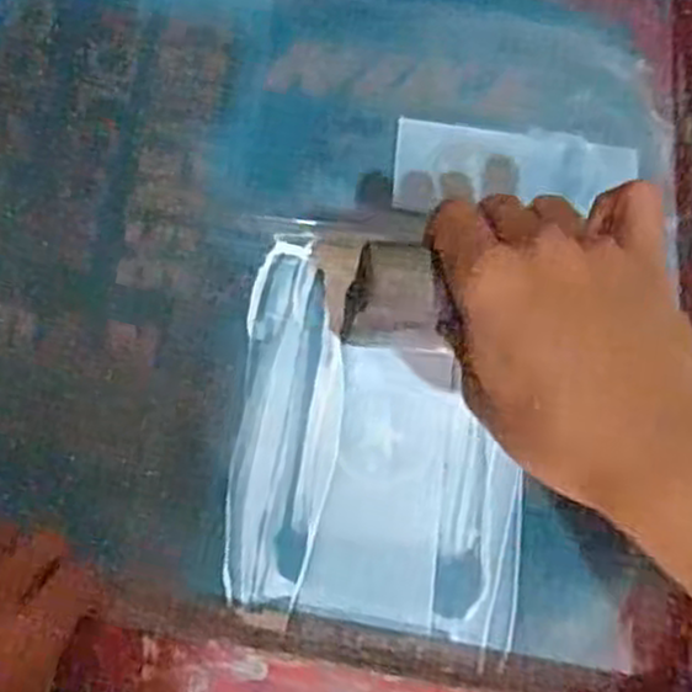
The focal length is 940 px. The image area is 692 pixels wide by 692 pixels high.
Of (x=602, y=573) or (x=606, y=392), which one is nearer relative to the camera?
(x=606, y=392)

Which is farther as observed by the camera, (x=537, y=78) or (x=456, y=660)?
(x=537, y=78)

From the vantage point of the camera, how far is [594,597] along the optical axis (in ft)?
1.46

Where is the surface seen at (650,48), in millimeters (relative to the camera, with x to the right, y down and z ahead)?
(170, -169, 550)

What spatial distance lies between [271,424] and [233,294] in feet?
0.23

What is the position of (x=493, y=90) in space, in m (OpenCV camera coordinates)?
(0.081, -0.144, 0.533)

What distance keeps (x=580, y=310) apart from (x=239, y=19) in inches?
11.70

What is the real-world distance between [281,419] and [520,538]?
0.392 feet

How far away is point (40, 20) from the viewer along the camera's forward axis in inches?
20.09

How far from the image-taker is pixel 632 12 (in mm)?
557

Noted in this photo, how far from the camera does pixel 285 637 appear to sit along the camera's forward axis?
0.43 meters

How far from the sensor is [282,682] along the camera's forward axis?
38.7 centimetres

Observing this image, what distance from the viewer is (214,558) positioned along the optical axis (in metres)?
0.43

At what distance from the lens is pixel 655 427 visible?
0.32 metres

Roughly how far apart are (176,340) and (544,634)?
211 millimetres

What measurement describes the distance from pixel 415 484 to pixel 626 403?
151 mm

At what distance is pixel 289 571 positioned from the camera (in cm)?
43.6

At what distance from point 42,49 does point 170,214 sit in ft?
0.42

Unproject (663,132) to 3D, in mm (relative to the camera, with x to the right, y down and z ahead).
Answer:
(170, -118, 534)

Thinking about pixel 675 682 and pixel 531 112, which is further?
pixel 531 112

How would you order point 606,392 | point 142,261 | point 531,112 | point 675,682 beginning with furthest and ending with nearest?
1. point 531,112
2. point 142,261
3. point 675,682
4. point 606,392

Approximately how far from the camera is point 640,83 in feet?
1.78

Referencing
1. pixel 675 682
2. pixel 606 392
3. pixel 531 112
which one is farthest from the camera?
pixel 531 112
